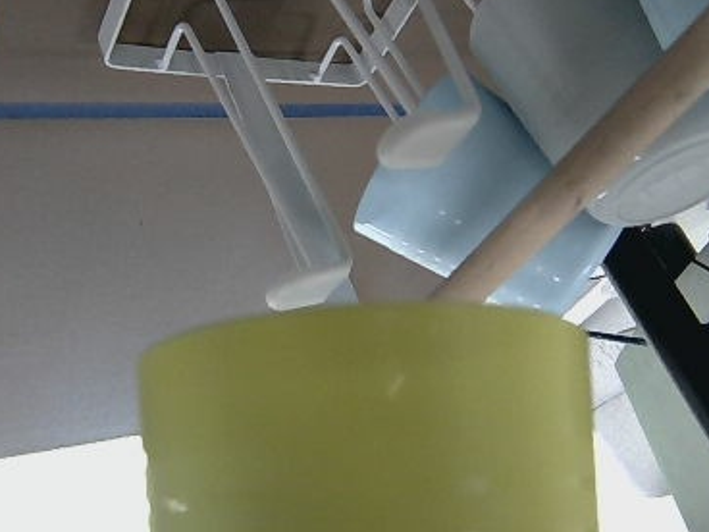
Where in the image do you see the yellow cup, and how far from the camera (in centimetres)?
(365, 511), 12 centimetres
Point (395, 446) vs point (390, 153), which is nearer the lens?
point (395, 446)
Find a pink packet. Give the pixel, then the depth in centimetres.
Not in the image.
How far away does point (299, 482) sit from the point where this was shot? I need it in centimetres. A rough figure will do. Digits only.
12
